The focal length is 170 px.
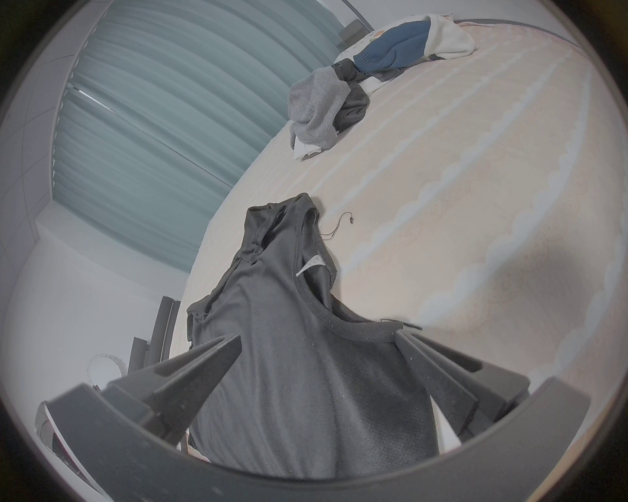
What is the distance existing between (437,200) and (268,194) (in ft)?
1.25

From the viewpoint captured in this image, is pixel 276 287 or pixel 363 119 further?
pixel 363 119

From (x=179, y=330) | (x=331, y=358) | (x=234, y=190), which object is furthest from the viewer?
(x=234, y=190)

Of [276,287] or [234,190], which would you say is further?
[234,190]

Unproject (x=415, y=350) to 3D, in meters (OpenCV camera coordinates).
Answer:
(0.049, 0.048, 0.067)

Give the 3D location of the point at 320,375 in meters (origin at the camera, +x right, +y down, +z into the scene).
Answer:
(0.006, 0.099, 0.116)

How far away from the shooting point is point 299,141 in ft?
1.07

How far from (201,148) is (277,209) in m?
1.50

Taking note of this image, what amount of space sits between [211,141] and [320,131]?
4.668ft

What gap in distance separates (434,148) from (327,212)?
0.14 metres

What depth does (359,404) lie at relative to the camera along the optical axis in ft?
0.28

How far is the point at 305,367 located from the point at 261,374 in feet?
0.23

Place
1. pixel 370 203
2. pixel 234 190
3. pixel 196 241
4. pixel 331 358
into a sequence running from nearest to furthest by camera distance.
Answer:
1. pixel 331 358
2. pixel 370 203
3. pixel 234 190
4. pixel 196 241

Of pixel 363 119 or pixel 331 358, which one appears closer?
pixel 331 358

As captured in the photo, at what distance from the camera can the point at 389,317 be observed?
0.11m

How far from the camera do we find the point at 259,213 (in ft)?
0.92

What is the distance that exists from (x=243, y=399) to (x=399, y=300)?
21.8 cm

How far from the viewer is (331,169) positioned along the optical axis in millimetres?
252

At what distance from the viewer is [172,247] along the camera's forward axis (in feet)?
5.95

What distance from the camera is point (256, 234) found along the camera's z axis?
276mm

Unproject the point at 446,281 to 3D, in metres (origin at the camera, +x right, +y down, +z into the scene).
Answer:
(0.088, 0.020, 0.093)

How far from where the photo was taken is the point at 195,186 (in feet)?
4.50

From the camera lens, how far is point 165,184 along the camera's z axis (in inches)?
49.57
